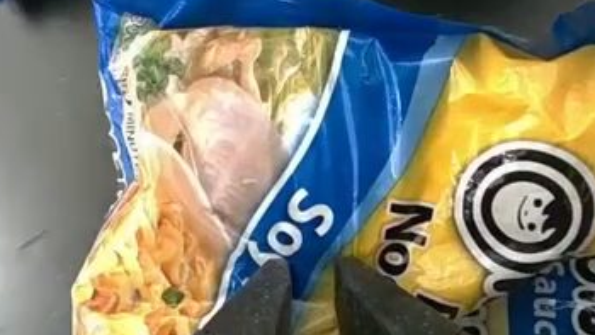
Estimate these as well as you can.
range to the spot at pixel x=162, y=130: 4.3 inches
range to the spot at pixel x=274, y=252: 4.0 inches
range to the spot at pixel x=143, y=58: 4.5 inches
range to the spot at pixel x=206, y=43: 4.4 inches
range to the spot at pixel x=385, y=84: 3.9 inches
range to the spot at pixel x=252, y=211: 4.0 inches
